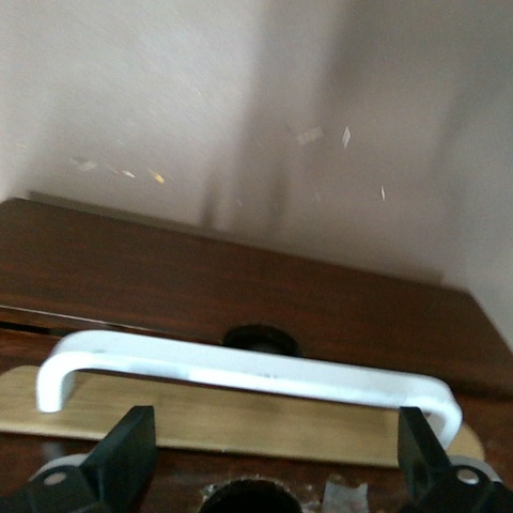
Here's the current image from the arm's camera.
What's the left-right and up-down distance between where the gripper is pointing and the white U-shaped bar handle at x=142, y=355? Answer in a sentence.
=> To aim the arm at the white U-shaped bar handle at x=142, y=355, jog it 4.7 cm to the left and 3.0 cm up.
